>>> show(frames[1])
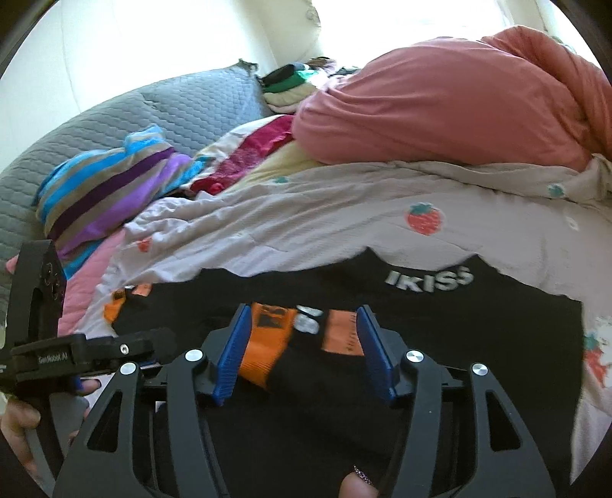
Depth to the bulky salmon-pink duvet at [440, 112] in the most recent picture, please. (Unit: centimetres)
~29.2 centimetres
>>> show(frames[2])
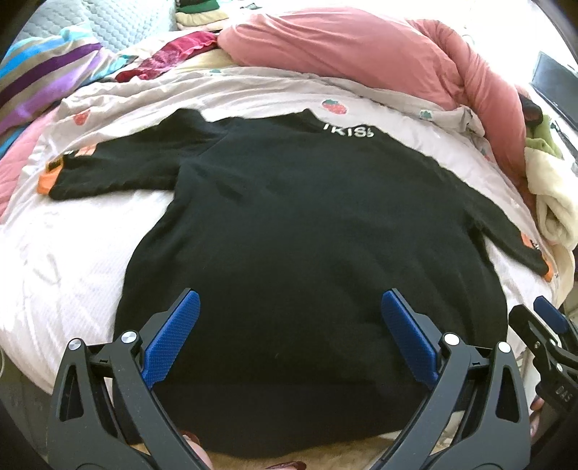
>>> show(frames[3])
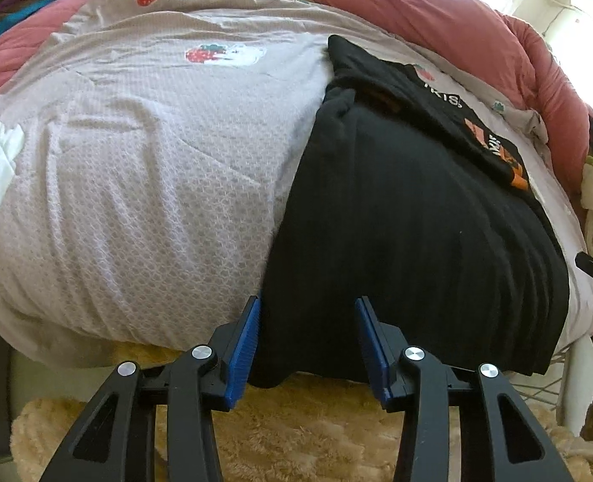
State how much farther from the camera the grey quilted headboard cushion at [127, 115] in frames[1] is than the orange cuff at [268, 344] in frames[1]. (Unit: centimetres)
~46.1 centimetres
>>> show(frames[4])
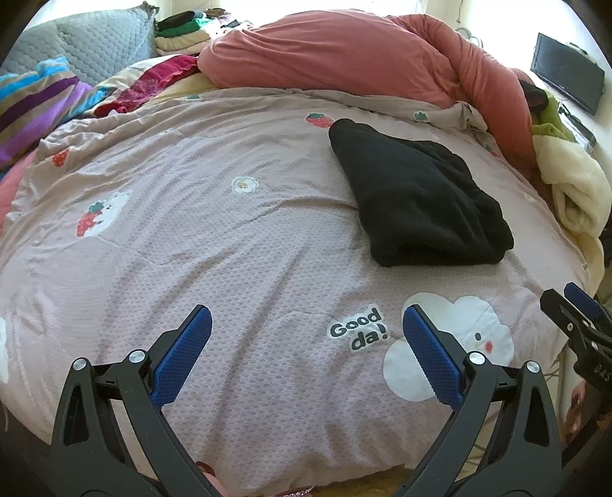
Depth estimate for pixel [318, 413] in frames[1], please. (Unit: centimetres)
~14.6 centimetres
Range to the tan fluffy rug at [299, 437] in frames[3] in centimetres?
~11.1 centimetres
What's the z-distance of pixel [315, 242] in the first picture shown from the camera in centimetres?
~34.0 centimetres
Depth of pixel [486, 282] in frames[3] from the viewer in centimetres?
~15.5 centimetres
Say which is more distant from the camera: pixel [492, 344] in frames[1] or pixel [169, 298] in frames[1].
Pixel [169, 298] in frames[1]
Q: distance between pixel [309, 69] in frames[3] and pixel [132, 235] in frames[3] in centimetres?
~25.1 centimetres
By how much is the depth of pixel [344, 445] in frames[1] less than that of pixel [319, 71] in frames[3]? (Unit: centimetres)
12.4 centimetres
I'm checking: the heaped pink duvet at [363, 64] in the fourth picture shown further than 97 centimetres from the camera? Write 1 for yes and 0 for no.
0
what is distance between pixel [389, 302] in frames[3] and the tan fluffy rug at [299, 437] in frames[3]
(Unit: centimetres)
~9.1 centimetres
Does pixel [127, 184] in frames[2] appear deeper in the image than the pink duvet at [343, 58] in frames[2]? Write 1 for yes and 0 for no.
0
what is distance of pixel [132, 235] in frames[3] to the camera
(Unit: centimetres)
~11.1 centimetres
